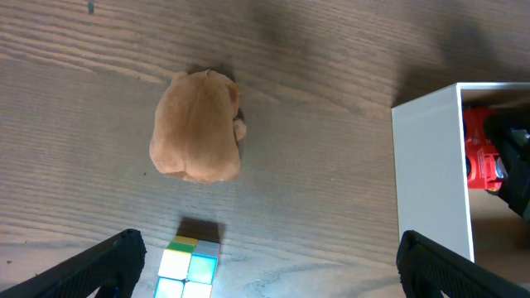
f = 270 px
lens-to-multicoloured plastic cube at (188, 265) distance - 0.252m.
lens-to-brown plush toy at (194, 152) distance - 0.228m.
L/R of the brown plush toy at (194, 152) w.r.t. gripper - Left.
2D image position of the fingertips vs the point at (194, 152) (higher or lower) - Lower.
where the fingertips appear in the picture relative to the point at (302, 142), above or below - Below.
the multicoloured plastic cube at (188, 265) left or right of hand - Left.
